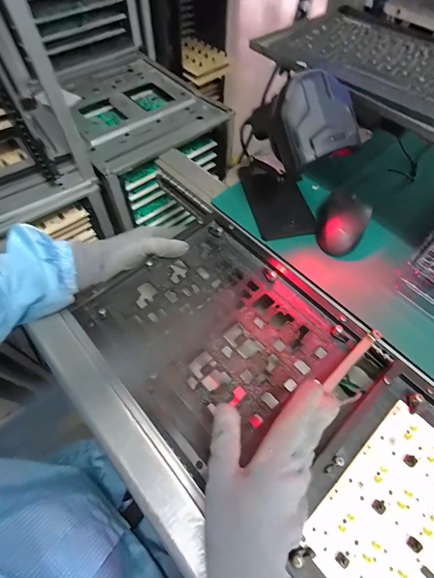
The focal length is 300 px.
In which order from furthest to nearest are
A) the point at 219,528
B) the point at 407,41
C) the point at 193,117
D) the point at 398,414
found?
the point at 193,117
the point at 407,41
the point at 398,414
the point at 219,528

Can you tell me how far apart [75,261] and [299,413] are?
0.29 m

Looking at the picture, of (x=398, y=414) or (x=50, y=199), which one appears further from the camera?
(x=50, y=199)

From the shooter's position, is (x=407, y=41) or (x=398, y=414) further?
(x=407, y=41)

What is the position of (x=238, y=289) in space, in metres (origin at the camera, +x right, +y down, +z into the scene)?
(0.028, 0.001, 0.389)

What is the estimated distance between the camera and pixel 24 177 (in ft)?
1.66

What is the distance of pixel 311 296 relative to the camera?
379 millimetres

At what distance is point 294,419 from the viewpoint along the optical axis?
0.25 metres

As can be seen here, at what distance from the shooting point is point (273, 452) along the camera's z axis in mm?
227

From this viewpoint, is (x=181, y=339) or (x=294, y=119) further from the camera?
(x=181, y=339)

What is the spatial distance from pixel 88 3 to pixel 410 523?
100.6 centimetres

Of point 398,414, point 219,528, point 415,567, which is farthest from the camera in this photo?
point 398,414

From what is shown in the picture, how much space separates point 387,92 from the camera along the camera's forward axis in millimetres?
305

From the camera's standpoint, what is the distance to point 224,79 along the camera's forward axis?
3.213ft

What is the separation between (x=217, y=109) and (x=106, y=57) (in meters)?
0.32

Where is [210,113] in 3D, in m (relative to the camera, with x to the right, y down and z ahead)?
(-0.013, -0.382, 0.658)

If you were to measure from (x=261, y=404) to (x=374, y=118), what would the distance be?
512 millimetres

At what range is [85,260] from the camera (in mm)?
355

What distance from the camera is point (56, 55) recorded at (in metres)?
0.67

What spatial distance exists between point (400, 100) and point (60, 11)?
2.354ft

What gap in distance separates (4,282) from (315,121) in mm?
347

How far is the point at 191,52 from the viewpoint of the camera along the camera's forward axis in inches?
37.77

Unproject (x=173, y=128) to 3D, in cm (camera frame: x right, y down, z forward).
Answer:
(-8.9, -32.8, 61.9)
